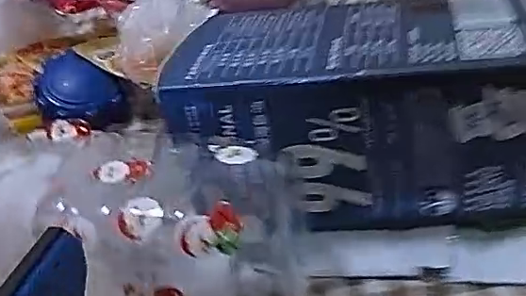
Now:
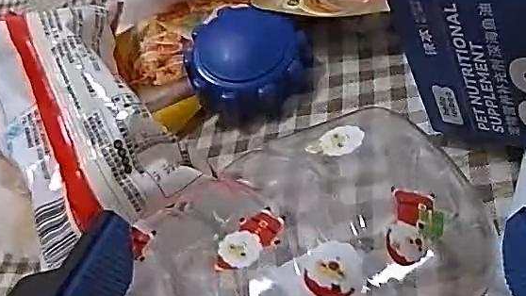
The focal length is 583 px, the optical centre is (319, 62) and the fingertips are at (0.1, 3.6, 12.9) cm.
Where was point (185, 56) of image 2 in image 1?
[34, 83]
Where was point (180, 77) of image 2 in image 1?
[28, 99]
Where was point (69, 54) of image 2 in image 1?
out of view
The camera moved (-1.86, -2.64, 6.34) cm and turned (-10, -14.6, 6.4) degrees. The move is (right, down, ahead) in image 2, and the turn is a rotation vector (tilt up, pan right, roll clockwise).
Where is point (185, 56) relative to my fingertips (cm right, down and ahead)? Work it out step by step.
In image 1: (34, 83)
Lens distortion: too large to triangulate
Depth ≈ 24.0 cm
Right of the camera = (x - centre x) × depth / focal length = (185 - 319) × 24.0 / 583 = -5.5 cm
Down from the camera = (y - centre y) × depth / focal length = (56 - 62) × 24.0 / 583 = -0.2 cm
From the fingertips = (right, down, depth) - fingertips = (-5.5, -0.2, 24.0) - (0.1, 3.6, 12.9) = (-5.6, -3.8, 11.1) cm
Between the fingers? no
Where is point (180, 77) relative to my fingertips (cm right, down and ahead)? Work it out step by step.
In image 1: (28, 99)
Lens distortion: too large to triangulate
Depth ≈ 25.1 cm
Right of the camera = (x - centre x) × depth / focal length = (180 - 319) × 25.1 / 583 = -6.0 cm
Down from the camera = (y - centre y) × depth / focal length = (77 - 62) × 25.1 / 583 = 0.6 cm
From the fingertips = (right, down, depth) - fingertips = (-6.0, 0.6, 25.1) - (0.1, 3.6, 12.9) = (-6.1, -3.0, 12.2) cm
Between the fingers? no
